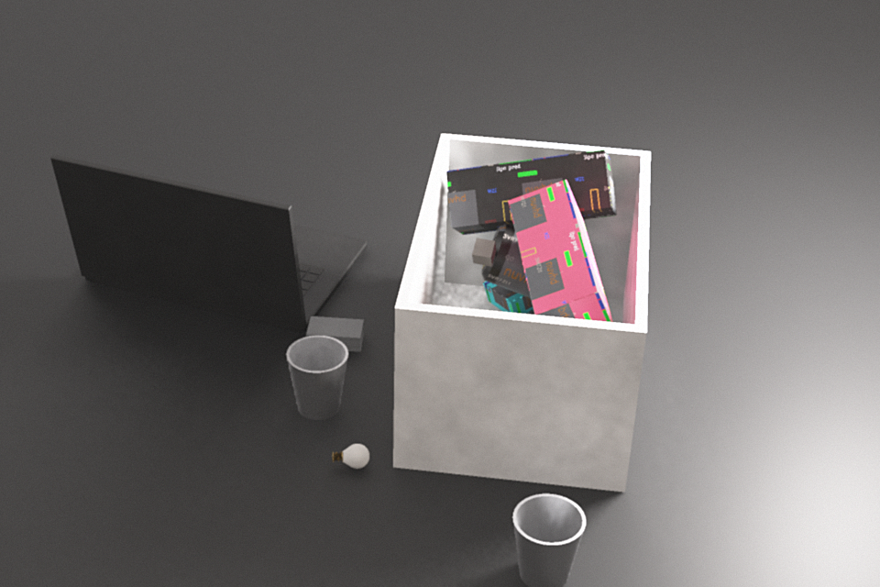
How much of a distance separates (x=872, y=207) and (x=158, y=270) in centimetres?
103.3

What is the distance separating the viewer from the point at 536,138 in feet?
7.455

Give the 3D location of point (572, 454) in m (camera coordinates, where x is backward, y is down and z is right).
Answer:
(-1.591, 0.176, 0.145)

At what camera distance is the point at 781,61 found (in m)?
2.520

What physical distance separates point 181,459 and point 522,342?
41.9 cm

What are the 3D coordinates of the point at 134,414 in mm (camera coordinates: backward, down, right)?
(-1699, 141, -357)

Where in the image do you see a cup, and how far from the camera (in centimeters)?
(549,527), 150.9 centimeters

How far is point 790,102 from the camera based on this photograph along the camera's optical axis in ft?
7.860

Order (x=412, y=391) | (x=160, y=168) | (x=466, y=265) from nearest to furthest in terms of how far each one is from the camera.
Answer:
(x=412, y=391) < (x=466, y=265) < (x=160, y=168)

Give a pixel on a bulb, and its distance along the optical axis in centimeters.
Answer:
(353, 456), 161.5 centimeters

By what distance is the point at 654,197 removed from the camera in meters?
2.134

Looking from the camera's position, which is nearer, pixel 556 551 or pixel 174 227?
pixel 556 551

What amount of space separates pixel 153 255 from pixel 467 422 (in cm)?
50.2

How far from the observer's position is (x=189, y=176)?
84.52 inches

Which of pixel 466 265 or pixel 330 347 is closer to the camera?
pixel 330 347

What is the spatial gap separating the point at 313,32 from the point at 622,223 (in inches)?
36.55

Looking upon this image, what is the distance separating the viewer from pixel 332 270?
193.4cm

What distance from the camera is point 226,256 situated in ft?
5.863

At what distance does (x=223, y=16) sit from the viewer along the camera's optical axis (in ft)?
8.558
